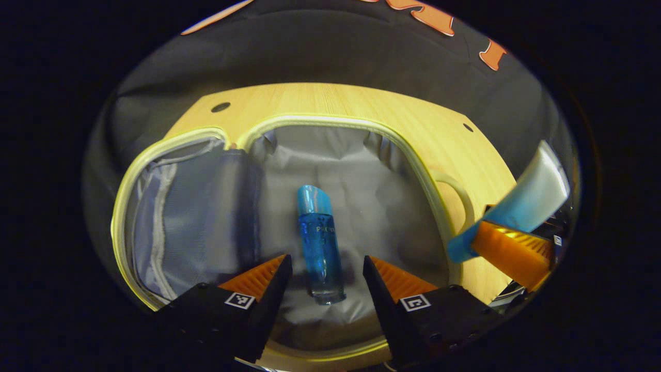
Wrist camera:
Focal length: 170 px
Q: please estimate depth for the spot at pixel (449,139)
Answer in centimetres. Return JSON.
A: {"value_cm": 36.5}
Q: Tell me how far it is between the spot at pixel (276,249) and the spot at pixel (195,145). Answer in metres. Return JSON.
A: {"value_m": 0.216}
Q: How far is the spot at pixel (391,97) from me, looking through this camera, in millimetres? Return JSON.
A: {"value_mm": 436}
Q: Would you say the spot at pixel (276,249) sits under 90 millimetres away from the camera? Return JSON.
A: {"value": false}
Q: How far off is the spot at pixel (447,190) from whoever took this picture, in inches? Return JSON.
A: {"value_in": 10.2}
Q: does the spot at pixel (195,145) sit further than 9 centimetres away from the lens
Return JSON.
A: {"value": true}
